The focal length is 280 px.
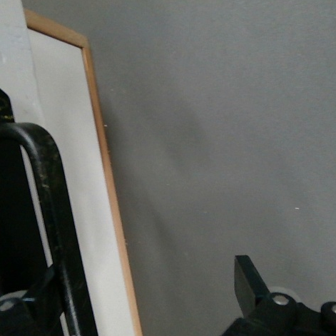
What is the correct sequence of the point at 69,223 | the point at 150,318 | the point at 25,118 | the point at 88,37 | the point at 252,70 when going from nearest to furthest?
the point at 69,223 → the point at 25,118 → the point at 252,70 → the point at 88,37 → the point at 150,318

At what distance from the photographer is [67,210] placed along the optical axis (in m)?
0.121

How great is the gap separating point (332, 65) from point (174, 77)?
0.429 ft

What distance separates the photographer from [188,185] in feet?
0.885

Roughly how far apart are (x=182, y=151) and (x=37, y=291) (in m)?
0.177

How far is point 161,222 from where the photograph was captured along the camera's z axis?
0.937 feet

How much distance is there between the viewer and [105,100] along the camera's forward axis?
28.1cm

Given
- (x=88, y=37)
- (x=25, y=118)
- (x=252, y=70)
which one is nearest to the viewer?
(x=25, y=118)

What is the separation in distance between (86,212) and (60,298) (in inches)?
4.88

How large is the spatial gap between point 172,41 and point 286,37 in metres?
0.097

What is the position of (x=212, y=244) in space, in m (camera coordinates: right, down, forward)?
(0.045, 0.077, 0.273)

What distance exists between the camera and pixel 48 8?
0.282m

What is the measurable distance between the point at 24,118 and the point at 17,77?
2.1 cm

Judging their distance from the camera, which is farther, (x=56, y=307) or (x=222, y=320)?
(x=222, y=320)

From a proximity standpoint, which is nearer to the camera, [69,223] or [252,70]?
[69,223]

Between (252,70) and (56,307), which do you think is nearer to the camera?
(56,307)

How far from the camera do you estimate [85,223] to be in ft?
0.804

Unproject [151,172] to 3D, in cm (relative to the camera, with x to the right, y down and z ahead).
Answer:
(-1.6, 0.4, 27.9)

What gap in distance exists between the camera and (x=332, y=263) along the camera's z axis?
0.241m

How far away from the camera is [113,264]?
28.3 cm

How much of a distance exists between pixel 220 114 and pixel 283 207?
0.101m

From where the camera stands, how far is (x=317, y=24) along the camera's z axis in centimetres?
21.3

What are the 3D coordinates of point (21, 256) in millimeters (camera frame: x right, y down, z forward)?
(-72, 44, 136)
